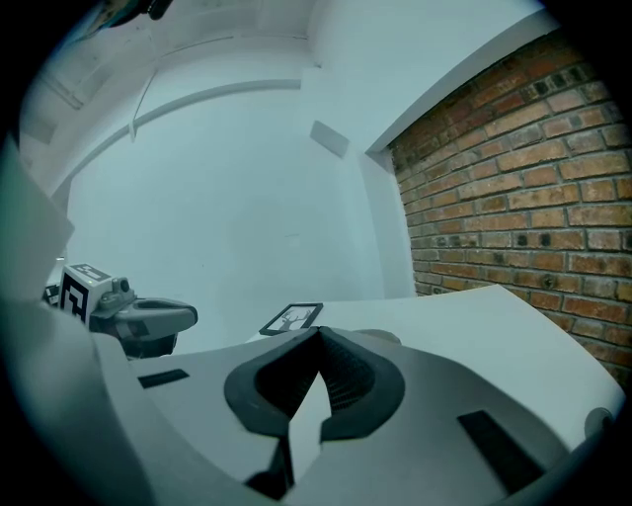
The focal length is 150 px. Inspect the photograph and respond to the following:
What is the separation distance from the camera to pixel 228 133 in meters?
0.634

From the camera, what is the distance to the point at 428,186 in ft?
1.749

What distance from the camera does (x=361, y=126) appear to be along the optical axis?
601mm

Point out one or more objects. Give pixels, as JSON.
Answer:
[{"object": "case", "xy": [382, 337]}]

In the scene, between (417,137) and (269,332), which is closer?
(269,332)

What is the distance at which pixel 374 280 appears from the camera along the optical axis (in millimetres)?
760

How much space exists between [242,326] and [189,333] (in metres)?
0.318

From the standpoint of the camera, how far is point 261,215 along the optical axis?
695 millimetres

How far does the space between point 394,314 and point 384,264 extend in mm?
353

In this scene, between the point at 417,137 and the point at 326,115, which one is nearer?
the point at 417,137

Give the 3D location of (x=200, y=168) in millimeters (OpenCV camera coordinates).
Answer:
(-617, -448, 605)

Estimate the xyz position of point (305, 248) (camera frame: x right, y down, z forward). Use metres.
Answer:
(-0.062, -0.024, 0.750)

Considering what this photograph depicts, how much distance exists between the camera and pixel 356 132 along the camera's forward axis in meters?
0.658

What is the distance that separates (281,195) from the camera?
719 mm

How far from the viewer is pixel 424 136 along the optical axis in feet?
1.518

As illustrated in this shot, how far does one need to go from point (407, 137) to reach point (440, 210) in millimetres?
387

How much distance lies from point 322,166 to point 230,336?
1046 millimetres

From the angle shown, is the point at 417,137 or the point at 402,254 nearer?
the point at 417,137
